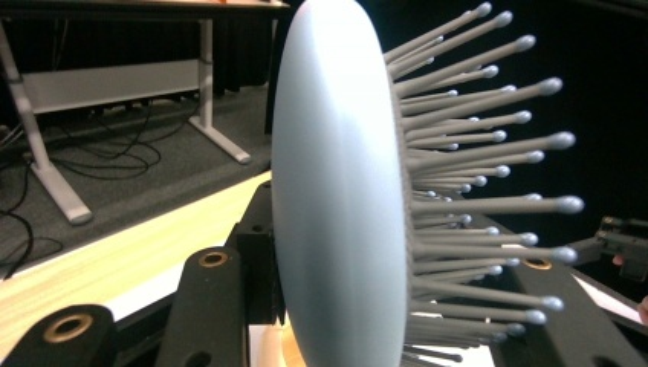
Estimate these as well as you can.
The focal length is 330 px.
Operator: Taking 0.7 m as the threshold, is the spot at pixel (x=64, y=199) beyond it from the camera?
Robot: yes
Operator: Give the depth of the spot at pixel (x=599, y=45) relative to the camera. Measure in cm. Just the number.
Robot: 81.7
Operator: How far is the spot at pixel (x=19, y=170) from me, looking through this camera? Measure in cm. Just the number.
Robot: 132.2
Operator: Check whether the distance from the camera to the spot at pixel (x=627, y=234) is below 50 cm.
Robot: yes
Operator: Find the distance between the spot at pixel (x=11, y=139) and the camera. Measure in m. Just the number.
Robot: 1.409
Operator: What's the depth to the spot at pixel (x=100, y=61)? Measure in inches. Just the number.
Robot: 53.5
